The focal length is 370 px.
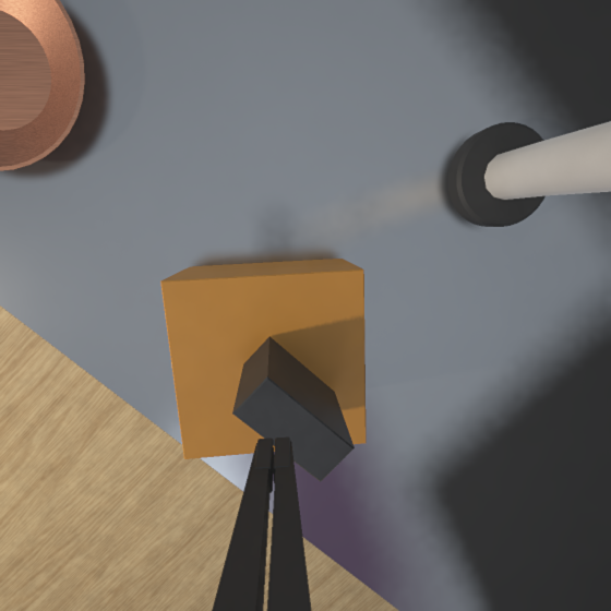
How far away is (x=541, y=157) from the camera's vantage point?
0.256 metres

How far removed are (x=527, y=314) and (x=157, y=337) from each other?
37.4 cm

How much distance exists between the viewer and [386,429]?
0.397 metres

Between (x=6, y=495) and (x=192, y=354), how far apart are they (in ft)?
4.754

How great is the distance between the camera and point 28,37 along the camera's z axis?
0.293m

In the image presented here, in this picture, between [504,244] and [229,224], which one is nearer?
[229,224]

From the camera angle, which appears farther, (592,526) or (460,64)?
(592,526)

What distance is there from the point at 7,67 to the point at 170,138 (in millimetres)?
133

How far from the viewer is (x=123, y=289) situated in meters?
0.344

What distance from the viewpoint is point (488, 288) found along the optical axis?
37.2 centimetres

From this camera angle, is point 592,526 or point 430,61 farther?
point 592,526

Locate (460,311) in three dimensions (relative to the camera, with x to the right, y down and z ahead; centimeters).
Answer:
(15.8, 0.6, 37.5)

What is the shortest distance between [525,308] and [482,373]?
0.263ft

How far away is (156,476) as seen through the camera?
1252 millimetres

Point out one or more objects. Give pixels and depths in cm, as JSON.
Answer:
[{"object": "box", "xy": [243, 322], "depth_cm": 26.6}]

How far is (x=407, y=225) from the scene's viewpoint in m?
0.352

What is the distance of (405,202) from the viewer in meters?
0.347

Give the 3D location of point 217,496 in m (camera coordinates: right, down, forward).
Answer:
(-0.306, 0.668, 1.288)
